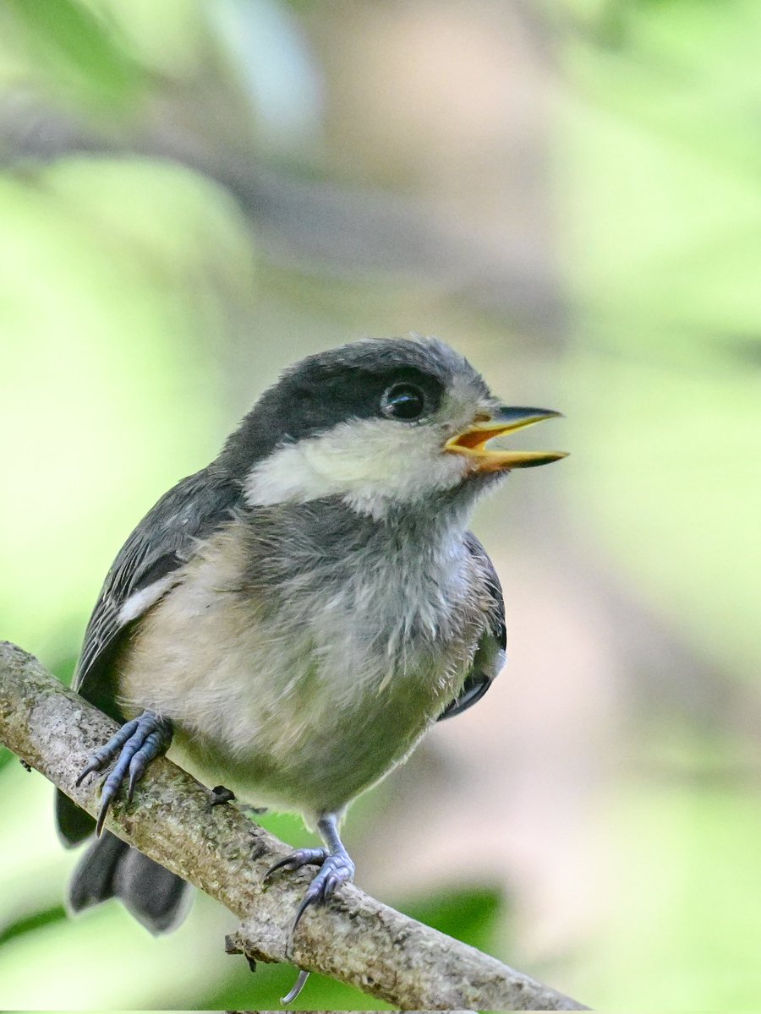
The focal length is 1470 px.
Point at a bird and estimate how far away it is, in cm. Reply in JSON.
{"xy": [299, 607], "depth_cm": 14.3}
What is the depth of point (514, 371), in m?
0.165
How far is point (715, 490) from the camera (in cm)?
17.0
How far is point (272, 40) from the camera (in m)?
0.156
